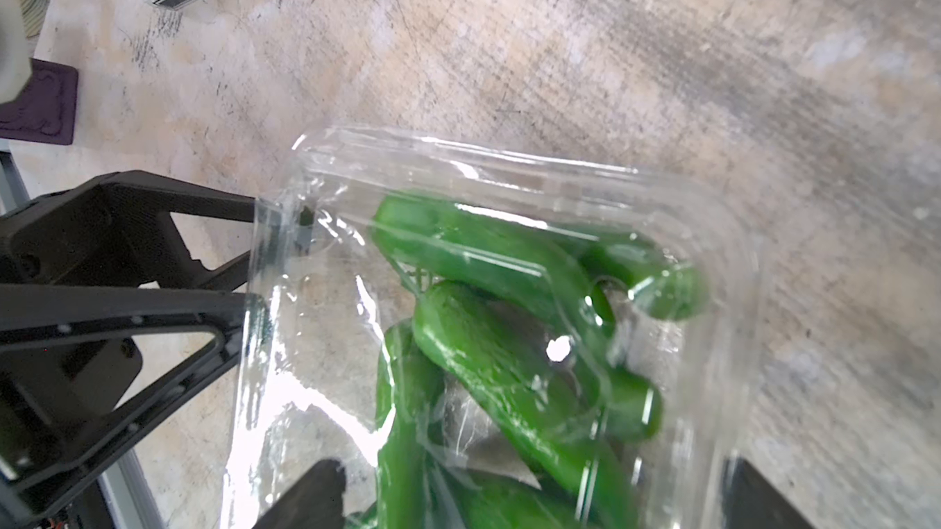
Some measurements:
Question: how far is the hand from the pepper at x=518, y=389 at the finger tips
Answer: Close to 2.7 cm.

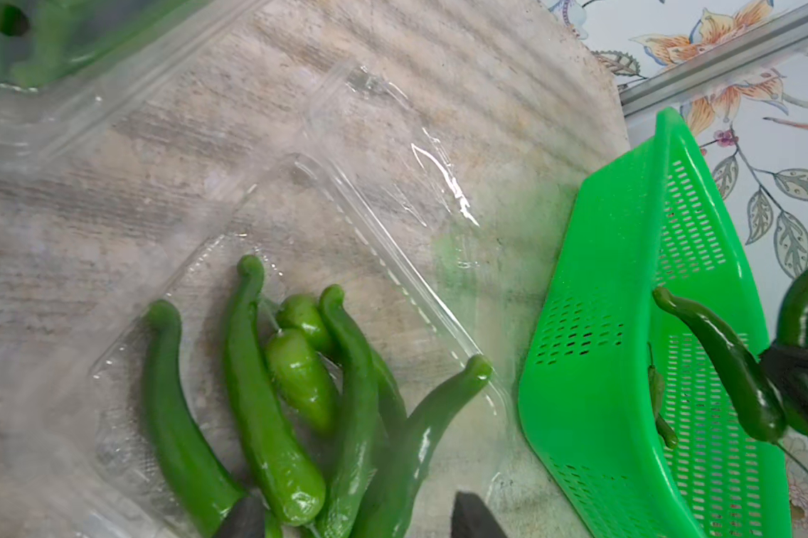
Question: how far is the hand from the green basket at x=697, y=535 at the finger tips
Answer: Close to 24.3 cm.

